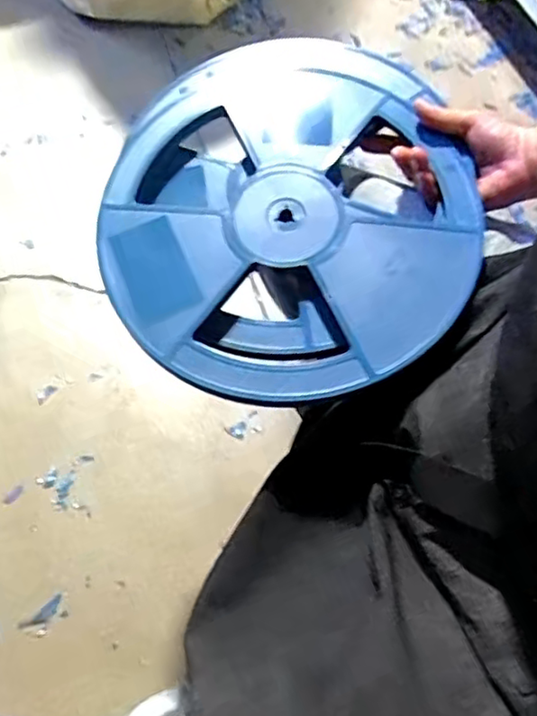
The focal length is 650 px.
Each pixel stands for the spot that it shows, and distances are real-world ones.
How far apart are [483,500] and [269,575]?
17.4 centimetres

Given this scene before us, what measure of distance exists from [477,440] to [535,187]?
0.843 feet

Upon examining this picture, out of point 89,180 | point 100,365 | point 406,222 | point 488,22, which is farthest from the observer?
point 488,22

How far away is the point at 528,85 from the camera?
1.27m

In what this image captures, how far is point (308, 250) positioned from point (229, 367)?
0.12 m

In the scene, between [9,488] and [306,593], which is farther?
[9,488]

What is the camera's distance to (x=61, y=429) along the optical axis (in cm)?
91.0

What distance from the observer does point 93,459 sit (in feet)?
2.92

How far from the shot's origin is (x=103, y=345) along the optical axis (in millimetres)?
968

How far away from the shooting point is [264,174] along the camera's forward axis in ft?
1.85

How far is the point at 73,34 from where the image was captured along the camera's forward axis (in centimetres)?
123.2

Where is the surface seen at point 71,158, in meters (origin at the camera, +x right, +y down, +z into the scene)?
(-0.348, -0.352, 1.150)

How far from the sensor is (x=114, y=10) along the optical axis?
1.21 meters

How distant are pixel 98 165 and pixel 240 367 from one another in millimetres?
799

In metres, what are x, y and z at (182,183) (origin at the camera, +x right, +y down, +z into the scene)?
(-0.078, -0.159, 0.592)

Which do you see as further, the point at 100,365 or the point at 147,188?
the point at 100,365

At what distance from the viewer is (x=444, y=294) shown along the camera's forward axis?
1.690 ft

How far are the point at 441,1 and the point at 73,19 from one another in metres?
0.75

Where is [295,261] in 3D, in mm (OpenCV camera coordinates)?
(23, -79, 534)

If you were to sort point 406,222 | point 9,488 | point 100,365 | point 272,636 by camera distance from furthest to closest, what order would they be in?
point 100,365 > point 9,488 > point 406,222 > point 272,636

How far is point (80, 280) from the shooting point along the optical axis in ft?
3.49

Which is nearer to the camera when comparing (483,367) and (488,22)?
(483,367)

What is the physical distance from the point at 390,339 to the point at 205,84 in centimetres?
30.7
